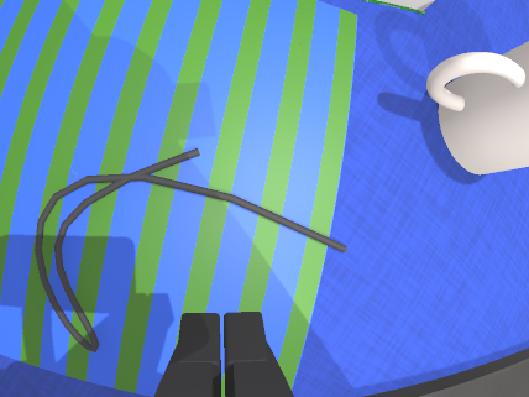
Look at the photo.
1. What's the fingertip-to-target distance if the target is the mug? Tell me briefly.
Straight-line range from the fingertips to the mug: 17.0 centimetres.
